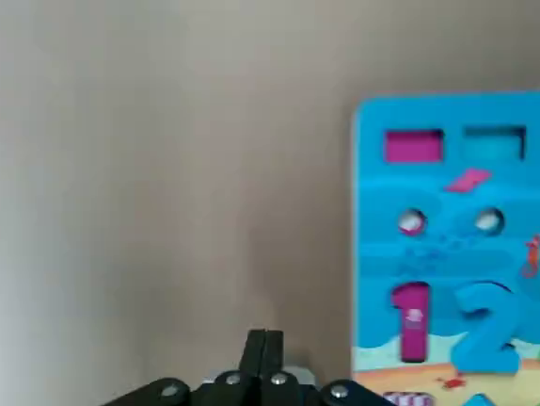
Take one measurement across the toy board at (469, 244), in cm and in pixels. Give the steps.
Actual size ~ 13.5 cm
Endpoints: (469, 94), (469, 397)
Apparent size = 397 - 94 = 303 px
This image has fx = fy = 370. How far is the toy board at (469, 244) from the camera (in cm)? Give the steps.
Distance = focal length * actual size / apparent size = 370 * 13.5 / 303 = 16.5 cm
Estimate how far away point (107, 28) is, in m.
0.167
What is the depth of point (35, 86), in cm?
17.5
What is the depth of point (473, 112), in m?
0.151
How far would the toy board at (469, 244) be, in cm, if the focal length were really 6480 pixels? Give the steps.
Distance = focal length * actual size / apparent size = 6480 * 13.5 / 303 = 288.7 cm
